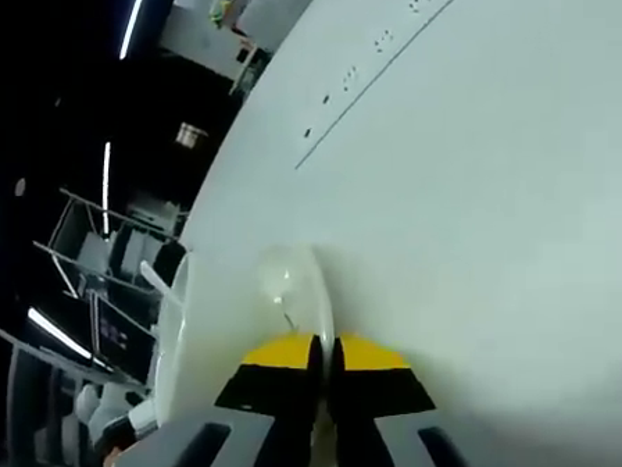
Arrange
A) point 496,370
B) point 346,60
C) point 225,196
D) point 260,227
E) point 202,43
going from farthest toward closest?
point 202,43 > point 225,196 > point 260,227 > point 346,60 > point 496,370

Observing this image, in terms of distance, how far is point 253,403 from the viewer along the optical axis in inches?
2.75

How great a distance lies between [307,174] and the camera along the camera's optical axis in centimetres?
23.2

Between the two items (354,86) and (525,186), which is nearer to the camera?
(525,186)

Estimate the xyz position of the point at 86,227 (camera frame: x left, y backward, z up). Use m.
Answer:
(2.380, -2.451, -0.019)

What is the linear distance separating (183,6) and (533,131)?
425.2 cm

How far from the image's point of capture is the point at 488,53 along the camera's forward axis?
9.8cm

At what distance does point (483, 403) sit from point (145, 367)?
36.70 inches

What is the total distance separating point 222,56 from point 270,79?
4.95 meters

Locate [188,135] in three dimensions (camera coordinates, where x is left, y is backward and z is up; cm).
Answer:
(229.5, -487.1, 174.9)

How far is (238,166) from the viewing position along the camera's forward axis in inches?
21.04

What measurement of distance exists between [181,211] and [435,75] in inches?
224.64

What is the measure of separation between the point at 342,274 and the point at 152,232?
2692mm

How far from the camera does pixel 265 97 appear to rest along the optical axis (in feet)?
1.79

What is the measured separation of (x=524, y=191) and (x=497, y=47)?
0.07 meters

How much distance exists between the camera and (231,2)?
265.3 cm

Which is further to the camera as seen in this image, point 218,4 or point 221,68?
point 221,68

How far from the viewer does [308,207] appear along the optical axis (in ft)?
0.70

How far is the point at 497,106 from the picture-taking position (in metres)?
0.09

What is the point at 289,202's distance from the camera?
0.25 metres

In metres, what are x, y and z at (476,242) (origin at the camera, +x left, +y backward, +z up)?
(-0.057, -0.090, -0.004)

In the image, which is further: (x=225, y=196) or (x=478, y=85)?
(x=225, y=196)

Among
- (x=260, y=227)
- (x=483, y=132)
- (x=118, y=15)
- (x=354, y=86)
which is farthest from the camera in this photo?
(x=118, y=15)
